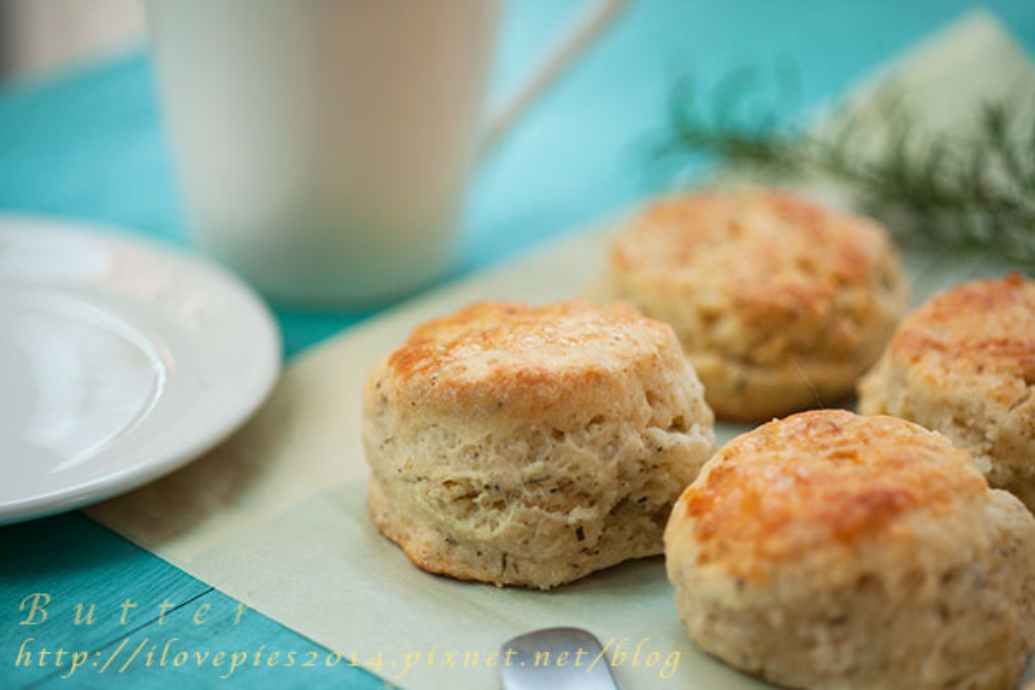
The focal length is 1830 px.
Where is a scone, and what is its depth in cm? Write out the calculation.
Location: (532, 440)
Edge pixels: (373, 468), (708, 409)
Apparent size = √((708 - 373)² + (468 - 409)²) = 340 px
True size ≈ 5.8 cm
Depth = focal length × true size / apparent size = 1830 × 5.8 / 340 = 31.2 cm
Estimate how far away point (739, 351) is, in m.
0.367
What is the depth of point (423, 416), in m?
0.312
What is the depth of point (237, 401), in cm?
34.4
